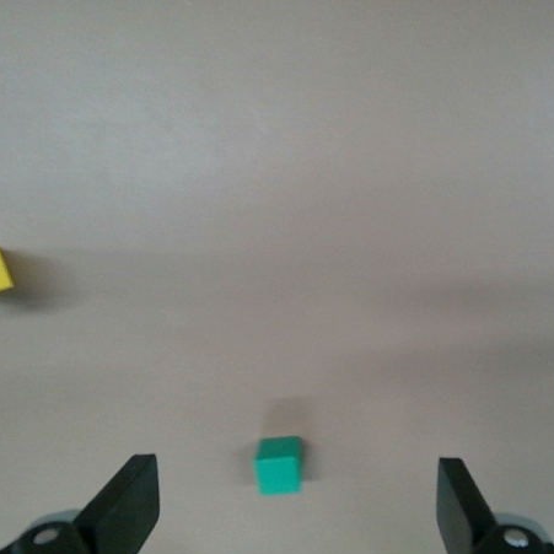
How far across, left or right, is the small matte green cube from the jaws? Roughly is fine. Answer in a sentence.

The side offset from the fingertips to the small matte green cube works out to 2 in to the left.

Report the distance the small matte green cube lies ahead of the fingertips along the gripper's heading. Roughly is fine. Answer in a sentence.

The fingertips would draw level with the small matte green cube after a forward move of 15 in.

